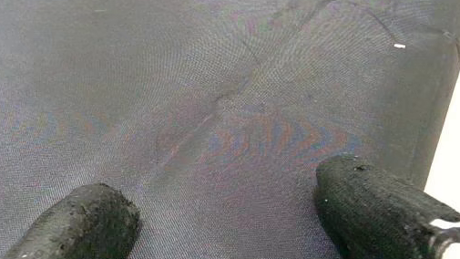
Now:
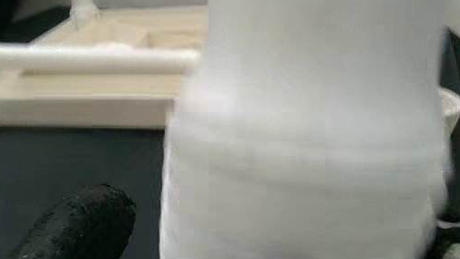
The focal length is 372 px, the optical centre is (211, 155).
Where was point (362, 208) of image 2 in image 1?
out of view
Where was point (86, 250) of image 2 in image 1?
on the gripper
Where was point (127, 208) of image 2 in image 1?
on the gripper
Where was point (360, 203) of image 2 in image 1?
out of view
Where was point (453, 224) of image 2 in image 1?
on the gripper
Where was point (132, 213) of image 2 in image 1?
on the gripper
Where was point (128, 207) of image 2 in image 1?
on the gripper
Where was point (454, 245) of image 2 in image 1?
on the gripper
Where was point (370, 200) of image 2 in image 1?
out of view
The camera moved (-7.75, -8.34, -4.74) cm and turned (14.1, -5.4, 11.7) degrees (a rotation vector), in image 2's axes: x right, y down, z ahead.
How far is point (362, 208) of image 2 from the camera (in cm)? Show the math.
In image 1: out of view, so can't triangulate
Estimated depth ~ 6.1 cm
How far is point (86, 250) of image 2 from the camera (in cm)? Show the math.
In image 1: it moves with the camera, so can't triangulate
Estimated depth ~ 7.2 cm
